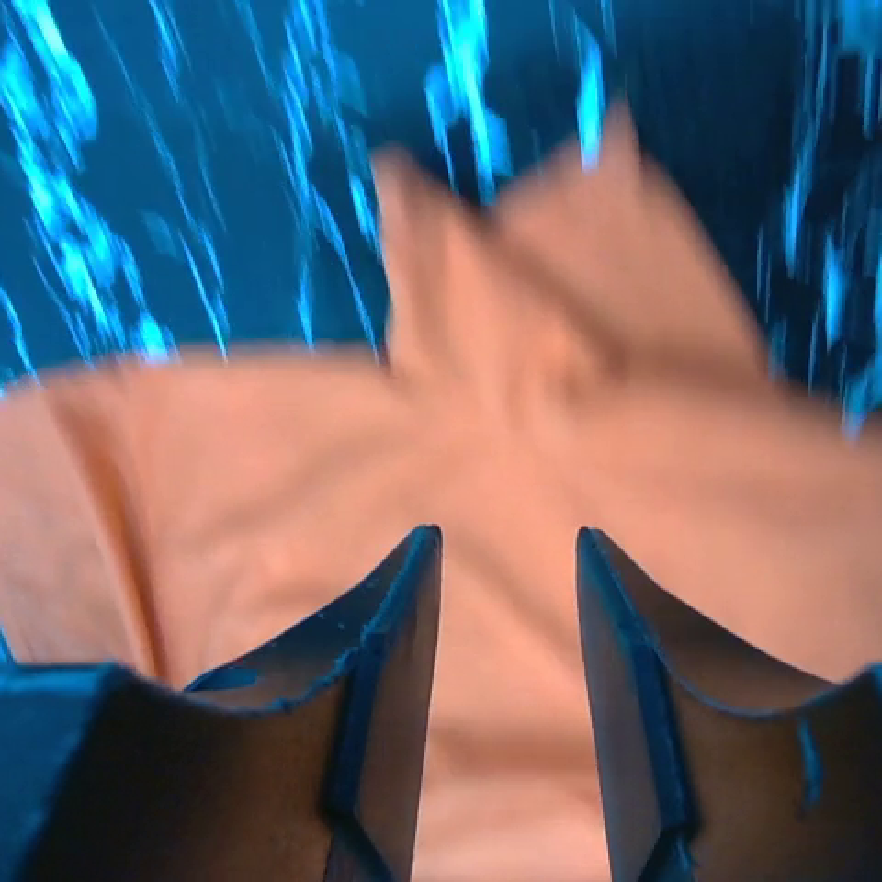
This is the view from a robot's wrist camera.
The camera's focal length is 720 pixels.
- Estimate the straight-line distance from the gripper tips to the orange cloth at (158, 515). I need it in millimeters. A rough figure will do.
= 279
